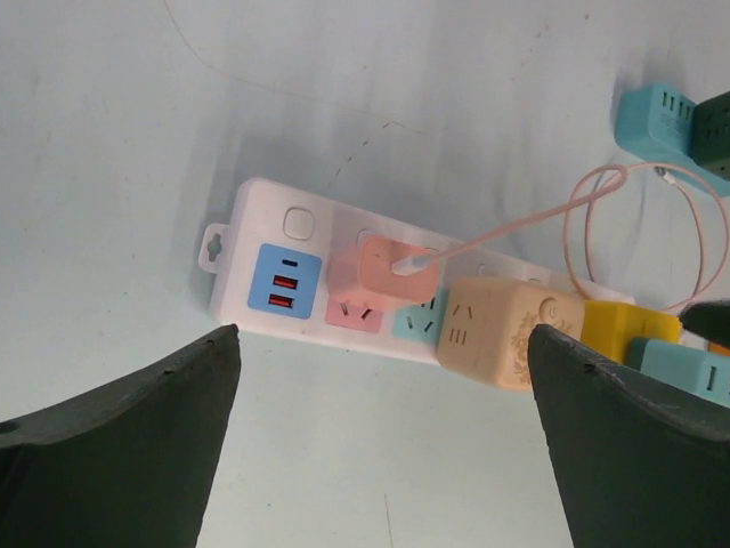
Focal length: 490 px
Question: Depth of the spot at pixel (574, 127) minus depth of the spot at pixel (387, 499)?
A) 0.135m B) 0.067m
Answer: B) 0.067m

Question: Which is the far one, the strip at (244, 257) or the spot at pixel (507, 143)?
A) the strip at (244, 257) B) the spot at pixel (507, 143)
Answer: B) the spot at pixel (507, 143)

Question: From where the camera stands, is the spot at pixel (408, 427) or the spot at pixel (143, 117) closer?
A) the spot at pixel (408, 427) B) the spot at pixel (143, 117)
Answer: B) the spot at pixel (143, 117)

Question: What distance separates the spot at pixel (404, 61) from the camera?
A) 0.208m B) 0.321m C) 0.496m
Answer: B) 0.321m

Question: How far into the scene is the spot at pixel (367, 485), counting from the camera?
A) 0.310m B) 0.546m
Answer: A) 0.310m

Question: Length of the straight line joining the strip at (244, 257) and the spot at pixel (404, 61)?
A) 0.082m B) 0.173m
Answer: B) 0.173m

